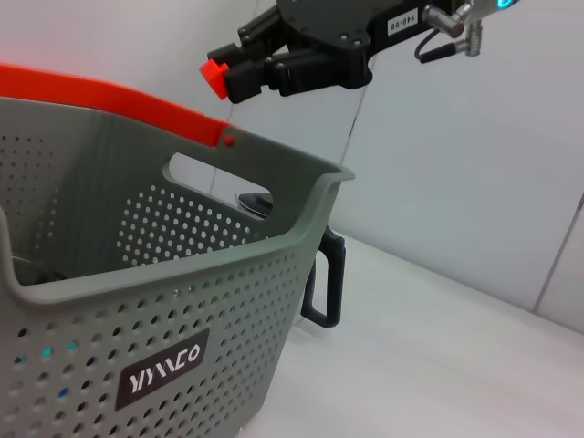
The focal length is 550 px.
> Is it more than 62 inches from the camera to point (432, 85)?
no
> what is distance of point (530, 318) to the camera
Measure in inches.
About 33.1 inches from the camera.
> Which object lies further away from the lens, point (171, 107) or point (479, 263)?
Point (479, 263) is the more distant one.
